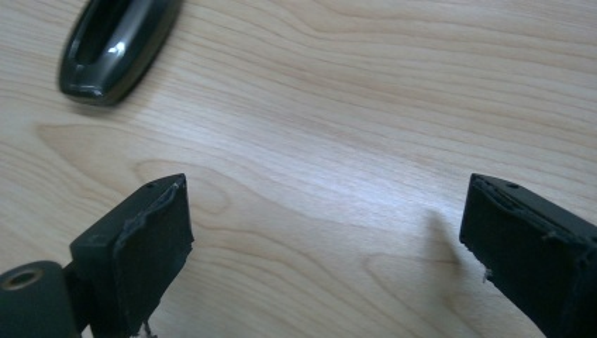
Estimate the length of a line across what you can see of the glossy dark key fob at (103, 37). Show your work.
Physical span ≈ 3.7 cm
Endpoints: (76, 24), (150, 61)
Span in pixels = √((150 − 76)² + (61 − 24)²) = 83 px
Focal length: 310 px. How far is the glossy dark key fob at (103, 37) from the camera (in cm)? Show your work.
Distance from the camera = focal length × physical span / span in pixels = 310 × 3.7 / 83 = 13.8 cm
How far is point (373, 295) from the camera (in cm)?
10.3
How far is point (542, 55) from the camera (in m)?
0.133
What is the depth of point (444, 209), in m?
0.112
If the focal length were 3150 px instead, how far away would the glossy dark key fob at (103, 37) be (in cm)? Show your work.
Distance from the camera = focal length × physical span / span in pixels = 3150 × 3.7 / 83 = 140.4 cm
